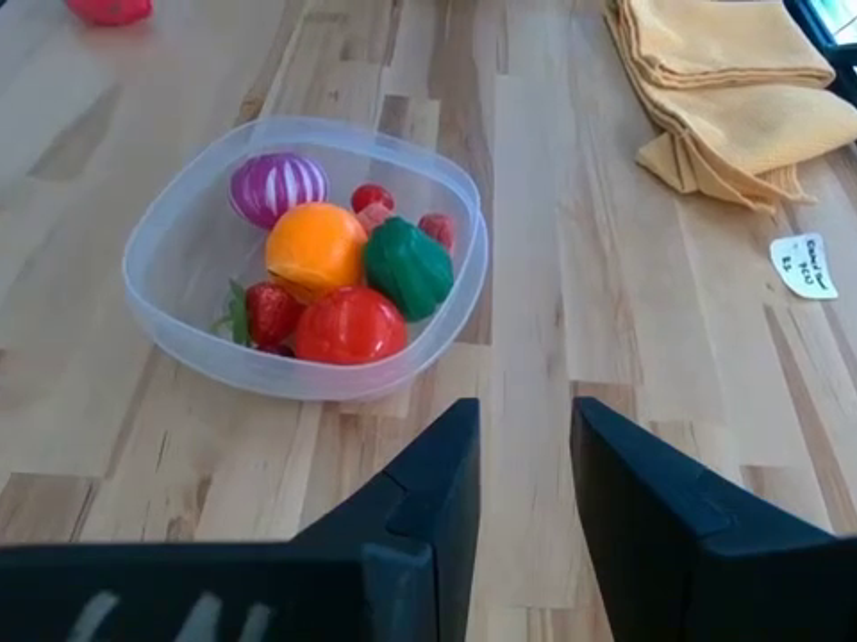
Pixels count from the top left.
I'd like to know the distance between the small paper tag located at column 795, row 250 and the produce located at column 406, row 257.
28.7 cm.

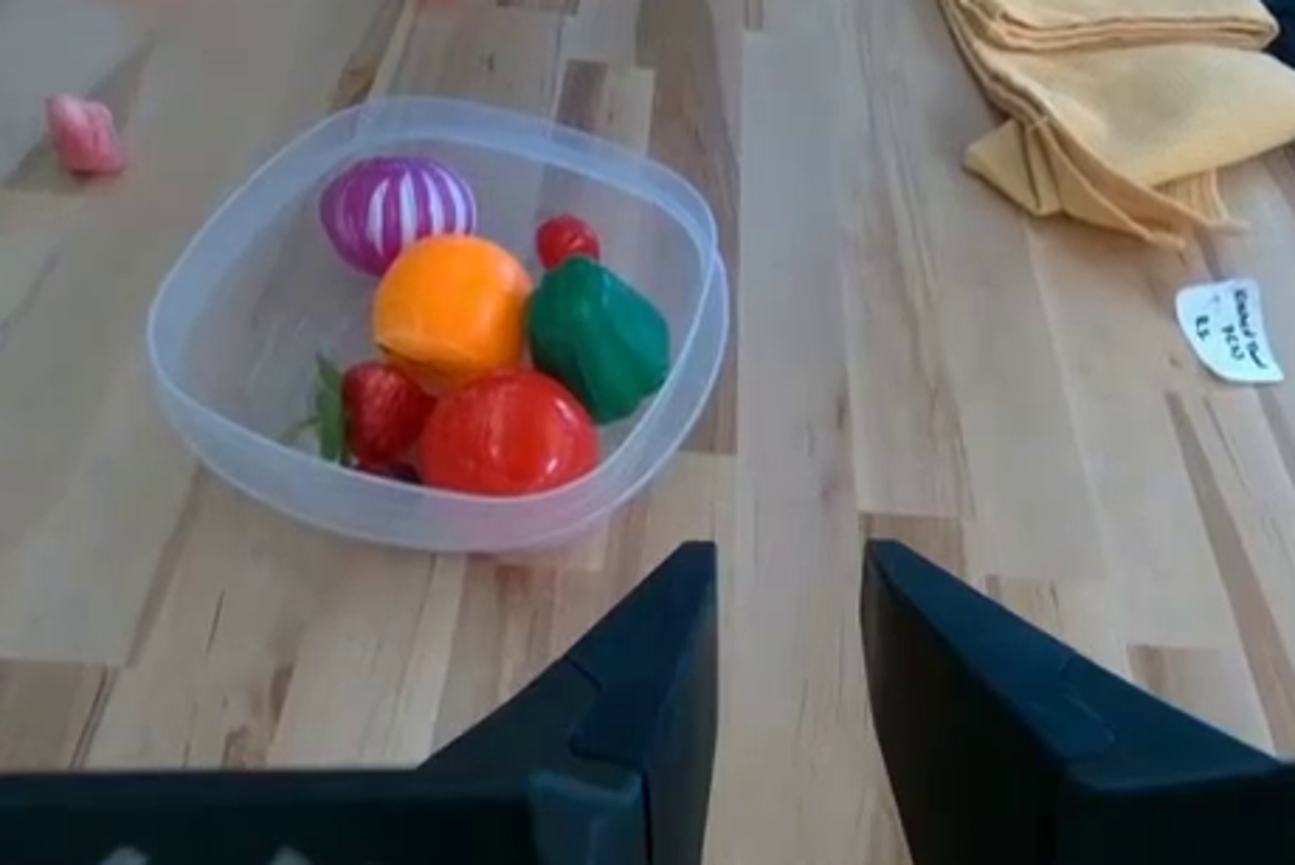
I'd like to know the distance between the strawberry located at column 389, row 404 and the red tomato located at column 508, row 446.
4.8 cm.

